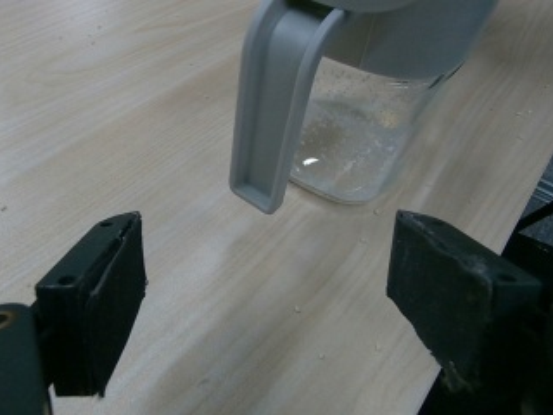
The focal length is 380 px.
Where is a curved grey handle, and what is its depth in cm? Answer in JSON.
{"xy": [291, 30], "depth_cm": 10.5}
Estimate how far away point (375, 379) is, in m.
0.130
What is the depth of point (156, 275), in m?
0.152
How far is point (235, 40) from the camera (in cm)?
27.0
